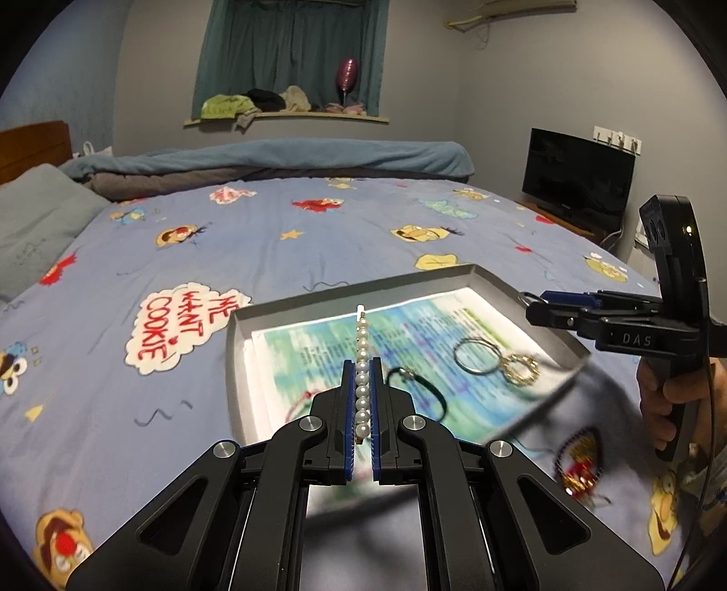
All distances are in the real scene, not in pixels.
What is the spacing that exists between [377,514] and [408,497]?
0.022 metres

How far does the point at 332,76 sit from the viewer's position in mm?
2076

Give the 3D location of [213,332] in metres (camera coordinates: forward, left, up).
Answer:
(0.256, 0.154, -0.033)

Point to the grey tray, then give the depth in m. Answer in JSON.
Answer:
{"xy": [282, 305], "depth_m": 0.258}

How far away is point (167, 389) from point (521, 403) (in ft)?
0.995

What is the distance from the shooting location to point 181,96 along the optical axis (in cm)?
130.5

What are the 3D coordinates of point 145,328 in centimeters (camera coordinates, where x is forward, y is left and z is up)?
(24.1, 24.3, -3.1)

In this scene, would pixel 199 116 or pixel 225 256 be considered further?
pixel 199 116

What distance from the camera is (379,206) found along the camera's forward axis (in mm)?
678

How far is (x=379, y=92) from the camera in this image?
1.823 metres

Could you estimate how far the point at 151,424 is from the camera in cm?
15.7

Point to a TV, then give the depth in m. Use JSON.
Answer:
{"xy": [577, 173], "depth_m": 1.071}

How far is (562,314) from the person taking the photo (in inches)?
6.38

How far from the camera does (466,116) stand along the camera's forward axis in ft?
6.433

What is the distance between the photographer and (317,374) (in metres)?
0.226

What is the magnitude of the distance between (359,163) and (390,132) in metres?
1.394

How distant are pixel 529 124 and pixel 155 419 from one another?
2.257m

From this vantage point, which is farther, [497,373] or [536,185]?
[536,185]

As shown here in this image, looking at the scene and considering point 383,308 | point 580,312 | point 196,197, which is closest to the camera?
point 580,312

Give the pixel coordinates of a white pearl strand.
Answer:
(361,359)
